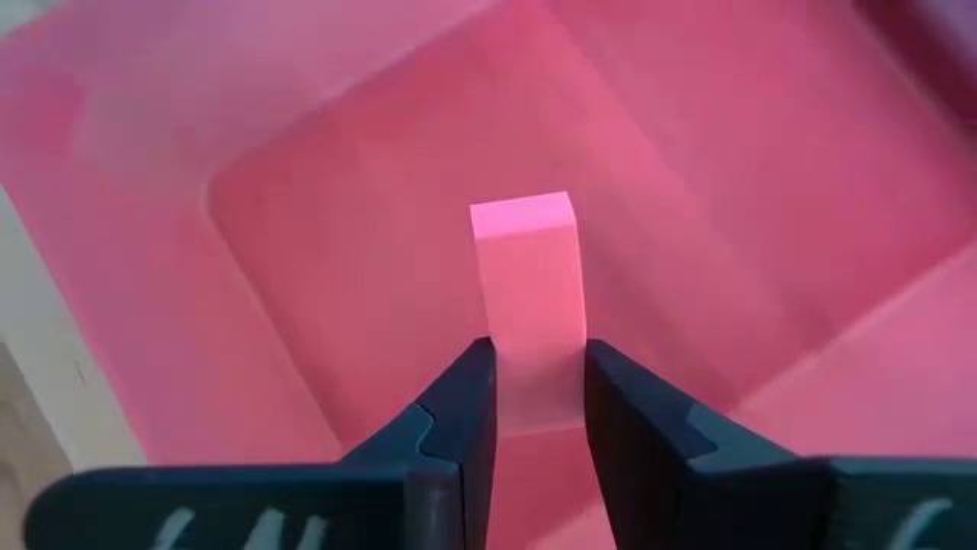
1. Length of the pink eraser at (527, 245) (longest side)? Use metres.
0.049 metres
